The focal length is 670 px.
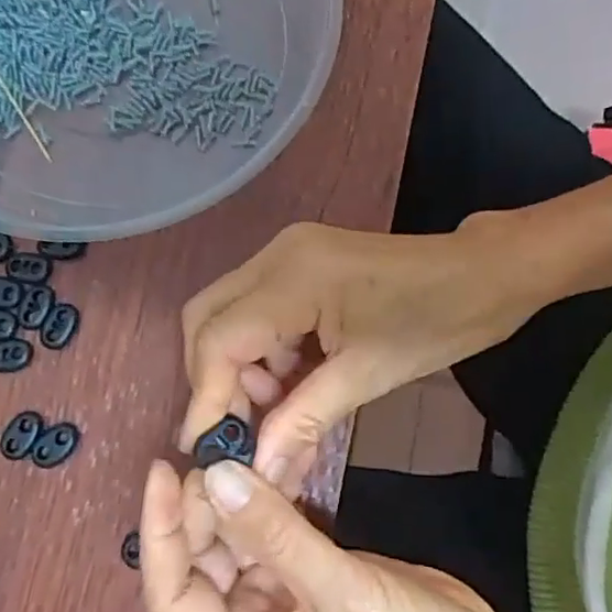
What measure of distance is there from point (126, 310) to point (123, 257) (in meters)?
0.03

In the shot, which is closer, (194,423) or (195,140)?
(194,423)

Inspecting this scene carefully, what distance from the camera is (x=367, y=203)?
339mm

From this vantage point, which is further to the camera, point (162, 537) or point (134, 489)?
point (134, 489)

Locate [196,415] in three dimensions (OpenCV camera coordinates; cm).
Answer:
(-4.0, 3.9, 24.4)

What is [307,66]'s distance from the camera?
32.7cm

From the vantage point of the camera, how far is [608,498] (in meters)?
0.32

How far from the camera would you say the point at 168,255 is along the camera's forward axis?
1.064 feet

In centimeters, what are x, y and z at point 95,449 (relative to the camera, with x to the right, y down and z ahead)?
(-9.9, 6.7, 31.5)

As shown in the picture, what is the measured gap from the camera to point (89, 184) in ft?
1.08

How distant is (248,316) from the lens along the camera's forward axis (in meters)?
0.23

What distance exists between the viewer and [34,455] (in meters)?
0.30

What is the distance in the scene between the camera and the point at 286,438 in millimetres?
241

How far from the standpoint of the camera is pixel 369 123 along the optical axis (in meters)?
0.35

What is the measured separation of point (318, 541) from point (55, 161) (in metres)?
0.23

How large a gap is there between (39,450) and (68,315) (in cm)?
6.3

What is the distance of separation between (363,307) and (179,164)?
149mm

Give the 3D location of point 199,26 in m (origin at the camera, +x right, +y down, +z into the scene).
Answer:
(-0.057, -0.149, 0.342)

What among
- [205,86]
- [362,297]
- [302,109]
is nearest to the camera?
[362,297]

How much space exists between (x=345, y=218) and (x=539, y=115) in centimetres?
17.3

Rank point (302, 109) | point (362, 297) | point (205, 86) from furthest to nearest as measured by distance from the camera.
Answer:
1. point (205, 86)
2. point (302, 109)
3. point (362, 297)

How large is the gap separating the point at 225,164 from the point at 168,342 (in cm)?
9.4

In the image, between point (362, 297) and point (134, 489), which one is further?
point (134, 489)
